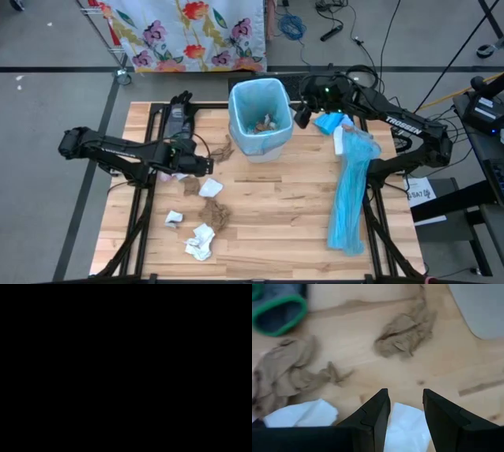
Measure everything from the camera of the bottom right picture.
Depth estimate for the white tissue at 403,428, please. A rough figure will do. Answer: Approx. 9 in
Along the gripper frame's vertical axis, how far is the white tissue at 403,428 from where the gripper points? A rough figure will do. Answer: 4 in down
